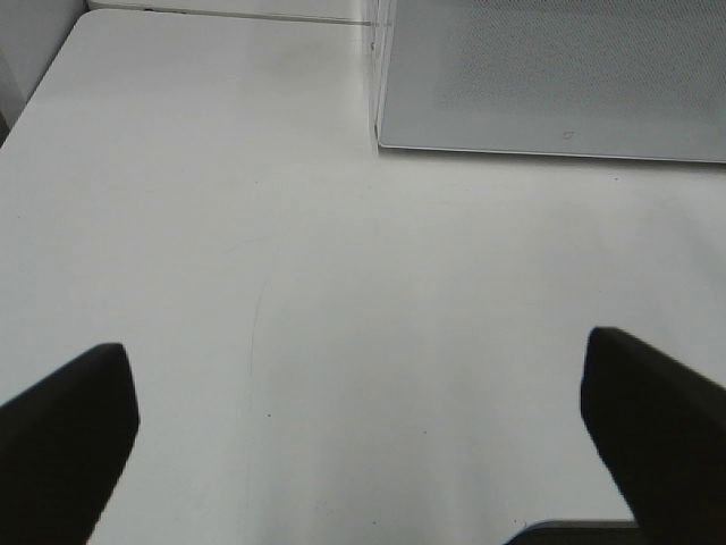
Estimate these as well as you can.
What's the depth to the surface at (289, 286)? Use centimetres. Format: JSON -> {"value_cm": 44.0}
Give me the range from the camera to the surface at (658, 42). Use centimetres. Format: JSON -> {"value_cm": 46.1}
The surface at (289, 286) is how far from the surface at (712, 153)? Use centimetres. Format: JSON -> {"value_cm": 42.8}
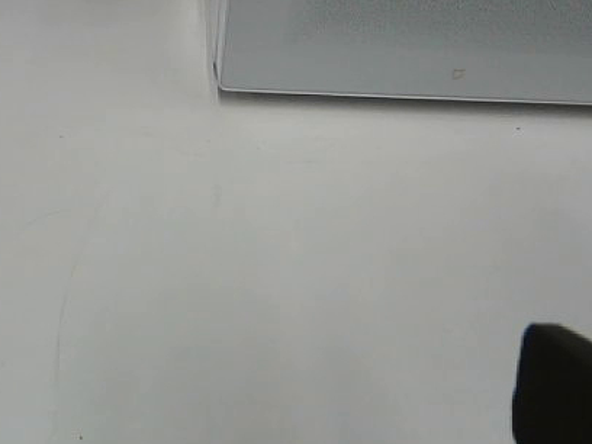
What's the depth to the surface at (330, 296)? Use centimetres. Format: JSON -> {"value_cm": 44.1}
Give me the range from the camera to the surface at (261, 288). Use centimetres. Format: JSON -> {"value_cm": 43.8}
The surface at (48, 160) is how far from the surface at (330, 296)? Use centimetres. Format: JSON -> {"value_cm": 21.3}
